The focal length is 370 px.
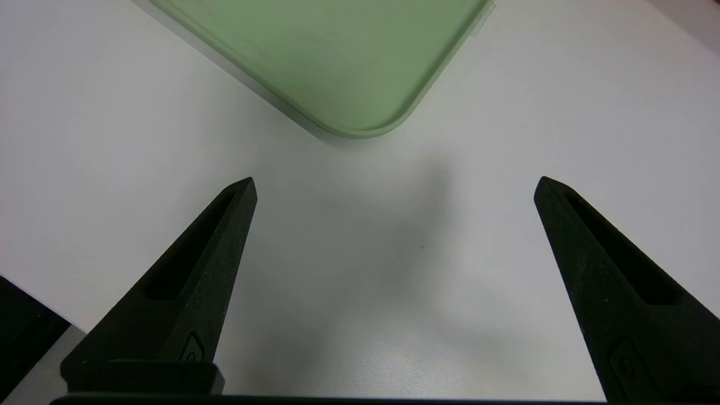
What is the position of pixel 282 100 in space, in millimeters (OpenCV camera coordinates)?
(-44, -56, 197)

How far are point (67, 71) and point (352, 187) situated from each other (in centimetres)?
15.5

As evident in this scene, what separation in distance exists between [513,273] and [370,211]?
86 mm

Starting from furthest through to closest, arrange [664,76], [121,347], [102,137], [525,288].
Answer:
[664,76], [525,288], [102,137], [121,347]

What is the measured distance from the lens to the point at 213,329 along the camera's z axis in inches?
3.39

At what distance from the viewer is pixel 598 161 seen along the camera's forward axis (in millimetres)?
223

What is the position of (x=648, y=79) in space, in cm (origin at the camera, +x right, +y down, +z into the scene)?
(19.1, -8.4, 24.2)

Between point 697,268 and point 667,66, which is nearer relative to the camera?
point 697,268

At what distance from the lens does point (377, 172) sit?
198mm

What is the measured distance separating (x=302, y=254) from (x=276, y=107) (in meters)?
0.08

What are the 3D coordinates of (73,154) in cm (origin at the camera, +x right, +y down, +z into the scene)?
(-14.0, -2.4, 17.5)

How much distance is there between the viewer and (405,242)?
7.64 inches

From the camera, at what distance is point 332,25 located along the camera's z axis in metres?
0.21

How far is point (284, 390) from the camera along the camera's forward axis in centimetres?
17.1

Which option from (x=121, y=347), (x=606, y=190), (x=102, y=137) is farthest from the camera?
(x=606, y=190)

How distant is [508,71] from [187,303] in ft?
0.73

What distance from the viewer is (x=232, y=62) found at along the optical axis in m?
0.20

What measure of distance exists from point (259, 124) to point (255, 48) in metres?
0.04

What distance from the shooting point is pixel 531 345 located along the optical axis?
0.639 feet

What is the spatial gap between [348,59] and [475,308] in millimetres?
153

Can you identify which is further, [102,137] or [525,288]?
[525,288]

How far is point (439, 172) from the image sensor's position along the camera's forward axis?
20.4 centimetres

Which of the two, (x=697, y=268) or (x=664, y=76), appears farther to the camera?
(x=664, y=76)
